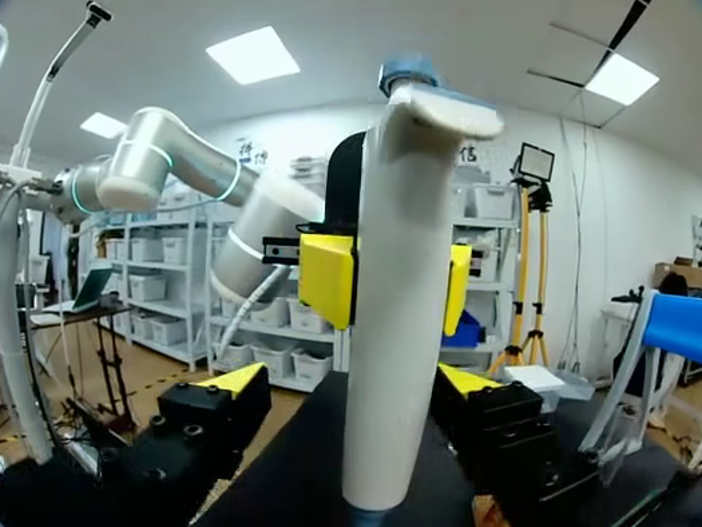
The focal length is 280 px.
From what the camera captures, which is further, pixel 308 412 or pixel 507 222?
pixel 507 222

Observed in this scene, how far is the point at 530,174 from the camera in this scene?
144.3 centimetres

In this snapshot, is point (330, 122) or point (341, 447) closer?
point (341, 447)

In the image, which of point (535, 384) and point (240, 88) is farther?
point (240, 88)

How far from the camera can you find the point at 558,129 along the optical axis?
199.6 centimetres

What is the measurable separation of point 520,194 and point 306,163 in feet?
4.94

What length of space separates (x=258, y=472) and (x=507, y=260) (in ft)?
7.30

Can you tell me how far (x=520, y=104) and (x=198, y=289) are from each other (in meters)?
3.67

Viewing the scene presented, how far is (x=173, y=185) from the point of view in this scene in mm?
2408

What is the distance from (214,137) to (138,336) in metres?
2.46

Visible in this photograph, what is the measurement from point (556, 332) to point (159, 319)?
3.97m

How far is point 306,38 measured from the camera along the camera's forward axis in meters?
1.55

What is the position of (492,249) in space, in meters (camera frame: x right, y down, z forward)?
(0.894, -0.091, 1.626)

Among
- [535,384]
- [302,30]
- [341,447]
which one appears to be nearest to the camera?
[341,447]

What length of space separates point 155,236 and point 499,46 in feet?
13.01

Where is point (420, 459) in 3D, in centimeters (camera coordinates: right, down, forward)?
(10.5, 29.4, 34.1)

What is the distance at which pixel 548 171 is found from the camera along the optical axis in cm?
143.8

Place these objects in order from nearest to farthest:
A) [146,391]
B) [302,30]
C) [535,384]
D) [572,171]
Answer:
[535,384], [302,30], [146,391], [572,171]

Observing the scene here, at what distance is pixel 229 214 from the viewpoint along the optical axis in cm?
214.2

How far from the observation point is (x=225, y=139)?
2.76 m

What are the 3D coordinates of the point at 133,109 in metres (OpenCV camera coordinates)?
(-2.444, -1.742, 2.091)

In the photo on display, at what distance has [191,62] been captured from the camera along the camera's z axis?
64.27 inches

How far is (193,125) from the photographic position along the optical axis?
9.108 ft
